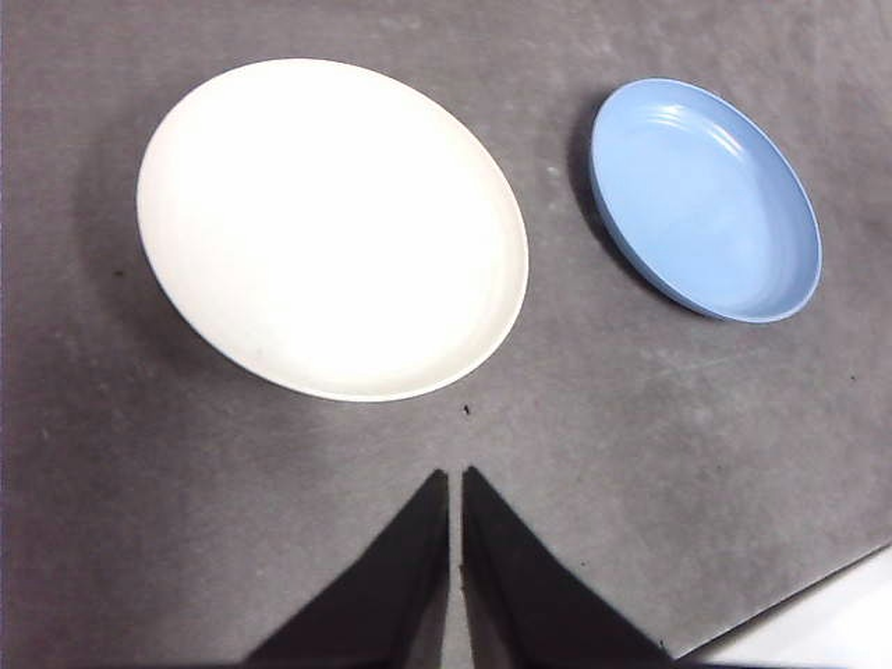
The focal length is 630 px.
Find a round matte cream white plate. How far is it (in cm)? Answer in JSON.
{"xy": [332, 229], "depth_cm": 34.7}
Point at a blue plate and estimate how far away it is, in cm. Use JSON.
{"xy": [704, 205], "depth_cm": 47.8}
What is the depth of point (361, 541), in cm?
29.2
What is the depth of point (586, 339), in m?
0.390
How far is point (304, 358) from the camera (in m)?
0.306
